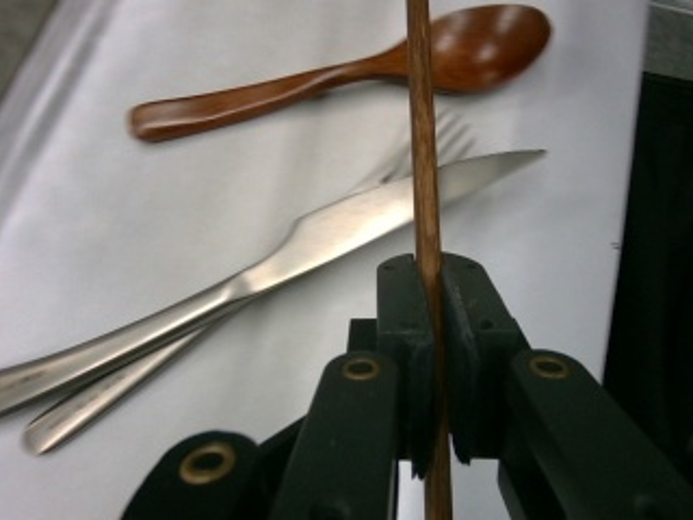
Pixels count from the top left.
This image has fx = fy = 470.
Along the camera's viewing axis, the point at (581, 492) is 4.7 cm out.
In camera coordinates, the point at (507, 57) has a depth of 19.4 cm.
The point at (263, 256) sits 18.8 cm from the camera.
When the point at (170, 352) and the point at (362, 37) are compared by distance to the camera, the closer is the point at (170, 352).
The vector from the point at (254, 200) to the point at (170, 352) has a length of 6.6 cm.
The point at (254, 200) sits 19.5 cm from the camera.
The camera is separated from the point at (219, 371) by 17.6 cm.
